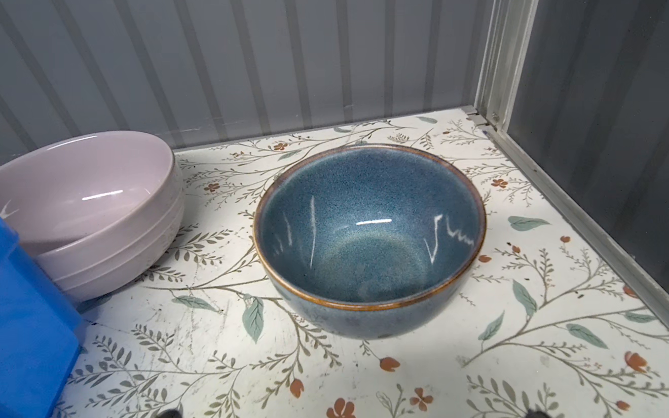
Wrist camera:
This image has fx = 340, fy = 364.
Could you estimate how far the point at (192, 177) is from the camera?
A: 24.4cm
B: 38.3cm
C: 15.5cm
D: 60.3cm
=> B
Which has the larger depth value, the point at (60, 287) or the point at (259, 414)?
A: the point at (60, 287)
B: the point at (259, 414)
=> A
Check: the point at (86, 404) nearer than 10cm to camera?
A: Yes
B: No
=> B
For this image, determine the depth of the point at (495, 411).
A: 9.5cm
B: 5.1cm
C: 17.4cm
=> C
